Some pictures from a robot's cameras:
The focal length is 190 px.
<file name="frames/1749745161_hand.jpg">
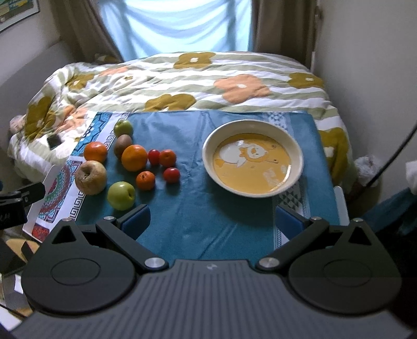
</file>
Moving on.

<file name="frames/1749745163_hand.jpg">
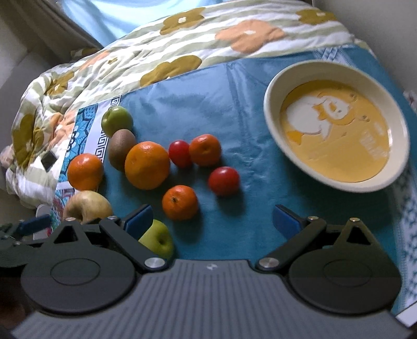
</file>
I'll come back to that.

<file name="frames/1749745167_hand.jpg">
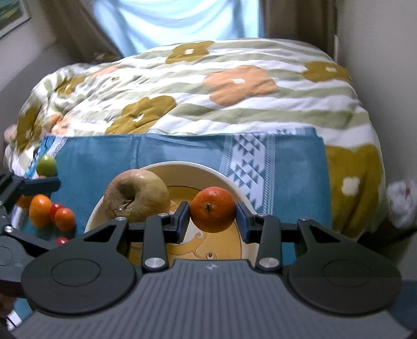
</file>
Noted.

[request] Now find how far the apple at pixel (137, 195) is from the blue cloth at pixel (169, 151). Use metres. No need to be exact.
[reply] 0.13 m
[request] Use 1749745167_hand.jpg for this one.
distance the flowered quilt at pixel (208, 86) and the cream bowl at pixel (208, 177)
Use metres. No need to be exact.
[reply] 0.60 m
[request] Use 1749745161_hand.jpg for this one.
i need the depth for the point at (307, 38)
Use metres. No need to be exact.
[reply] 1.15 m
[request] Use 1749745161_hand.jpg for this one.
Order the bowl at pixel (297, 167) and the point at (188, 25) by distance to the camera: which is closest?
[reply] the bowl at pixel (297, 167)
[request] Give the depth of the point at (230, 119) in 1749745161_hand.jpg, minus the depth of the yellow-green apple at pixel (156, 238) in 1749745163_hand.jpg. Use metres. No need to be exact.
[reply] 0.33 m
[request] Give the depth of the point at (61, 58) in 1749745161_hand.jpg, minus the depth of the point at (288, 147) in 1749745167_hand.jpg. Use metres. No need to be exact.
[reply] 0.92 m
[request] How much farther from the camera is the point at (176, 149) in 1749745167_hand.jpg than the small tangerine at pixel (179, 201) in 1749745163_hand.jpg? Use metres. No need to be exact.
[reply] 0.10 m
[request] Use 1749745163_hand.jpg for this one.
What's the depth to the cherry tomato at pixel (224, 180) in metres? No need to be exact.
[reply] 0.20 m
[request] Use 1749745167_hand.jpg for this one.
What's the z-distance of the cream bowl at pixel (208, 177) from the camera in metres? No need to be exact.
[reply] 0.22 m
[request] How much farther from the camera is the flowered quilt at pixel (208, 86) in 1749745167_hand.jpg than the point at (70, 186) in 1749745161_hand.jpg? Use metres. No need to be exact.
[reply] 0.34 m
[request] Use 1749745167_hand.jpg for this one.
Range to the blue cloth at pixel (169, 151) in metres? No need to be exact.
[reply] 0.30 m
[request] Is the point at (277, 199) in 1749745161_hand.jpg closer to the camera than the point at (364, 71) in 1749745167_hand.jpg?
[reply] yep
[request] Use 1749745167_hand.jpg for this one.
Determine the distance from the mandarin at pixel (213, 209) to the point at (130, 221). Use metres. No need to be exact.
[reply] 0.09 m
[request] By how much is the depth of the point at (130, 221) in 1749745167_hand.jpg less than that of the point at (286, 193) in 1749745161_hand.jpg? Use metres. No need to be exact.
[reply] 0.18 m
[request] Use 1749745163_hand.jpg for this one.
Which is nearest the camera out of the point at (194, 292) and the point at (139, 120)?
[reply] the point at (194, 292)
